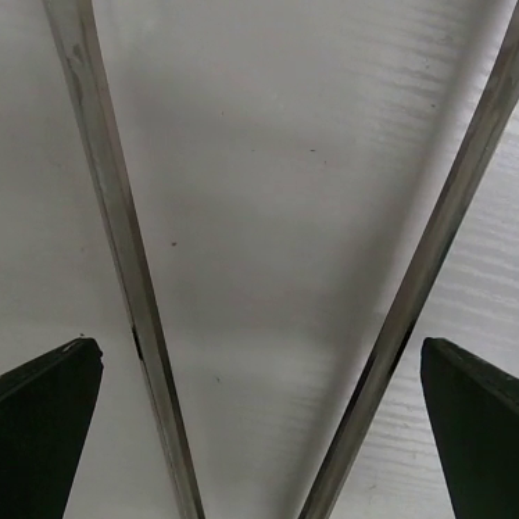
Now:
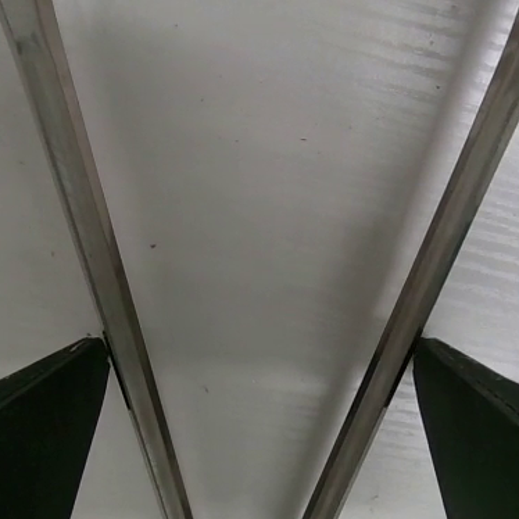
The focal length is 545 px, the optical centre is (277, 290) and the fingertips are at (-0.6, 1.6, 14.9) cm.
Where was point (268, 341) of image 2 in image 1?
[275, 335]
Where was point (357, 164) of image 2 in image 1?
[360, 173]
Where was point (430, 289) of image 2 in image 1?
[424, 285]
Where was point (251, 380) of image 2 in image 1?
[259, 372]
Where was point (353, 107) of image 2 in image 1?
[357, 122]
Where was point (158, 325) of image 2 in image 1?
[176, 317]
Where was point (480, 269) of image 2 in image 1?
[472, 272]
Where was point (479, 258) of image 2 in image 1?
[471, 262]
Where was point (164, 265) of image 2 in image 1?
[183, 262]
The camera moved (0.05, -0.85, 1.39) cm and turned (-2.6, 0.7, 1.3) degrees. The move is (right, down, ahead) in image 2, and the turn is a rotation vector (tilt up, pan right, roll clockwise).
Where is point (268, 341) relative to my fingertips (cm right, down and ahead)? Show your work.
Match in image 1: (275, 335)
Lens distortion: small
With the camera's turn undone = (275, 335) rotated by (2.6, -0.7, -1.3) degrees = (269, 310)
Parallax in y = 310 − 341 = -31 px
Pixels from centre = 310 − 290 = 20 px
Depth = (focal length × move down − pixels from centre × move ahead) ÷ parallax = (545 × (-0.85) − 20 × 1.39) ÷ (-31) = (-463.25 − 27.8) ÷ (-31) = -491.05 ÷ (-31) = 15.8 cm
Right of the camera = (x − centre x) × depth ÷ focal length = (268 − 277) × 15.8 ÷ 545 = -0.3 cm
Down from the camera = (y − centre y) × depth ÷ focal length = (341 − 290) × 15.8 ÷ 545 = 1.5 cm
Offset = (right, down, depth) − fingertips = (-0.3, 1.5, 15.8) − (-0.6, 1.6, 14.9) = (0.3, -0.1, 0.9) cm
Between the fingers? maybe
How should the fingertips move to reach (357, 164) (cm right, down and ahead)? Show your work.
Match in image 1: (360, 173)
Lens distortion: small
With the camera's turn undone = (360, 173) rotated by (2.6, -0.7, -1.3) degrees = (351, 145)
Parallax in y = 145 − 164 = -19 px
Pixels from centre = 145 − 290 = -145 px
Depth = (focal length × move down − pixels from centre × move ahead) ÷ parallax = (545 × (-0.85) − (-145) × 1.39) ÷ (-19) = (-463.25 − (-201.55)) ÷ (-19) = -261.7 ÷ (-19) = 13.8 cm
Right of the camera = (x − centre x) × depth ÷ focal length = (357 − 277) × 13.8 ÷ 545 = 2.0 cm
Down from the camera = (y − centre y) × depth ÷ focal length = (164 − 290) × 13.8 ÷ 545 = -3.2 cm
Offset = (right, down, depth) − fingertips = (2.0, -3.2, 13.8) − (-0.6, 1.6, 14.9) = (2.6, -4.8, -1.1) cm
Between the fingers? no
